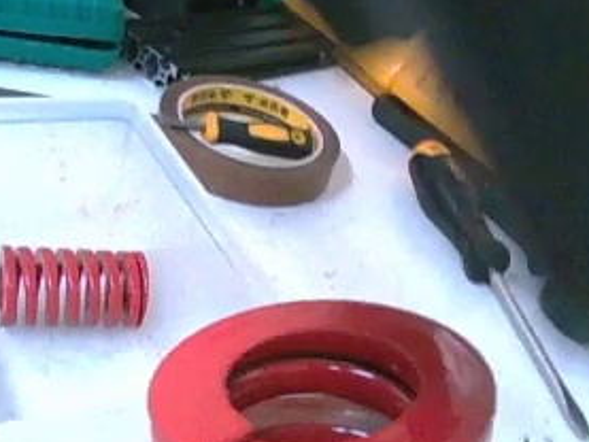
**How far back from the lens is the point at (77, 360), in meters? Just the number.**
0.301

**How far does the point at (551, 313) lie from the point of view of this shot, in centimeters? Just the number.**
40.9

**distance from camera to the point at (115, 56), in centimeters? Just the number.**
46.4

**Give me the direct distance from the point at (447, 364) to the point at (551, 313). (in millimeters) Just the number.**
346

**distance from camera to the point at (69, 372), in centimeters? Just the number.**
29.5

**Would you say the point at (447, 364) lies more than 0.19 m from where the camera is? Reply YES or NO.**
NO

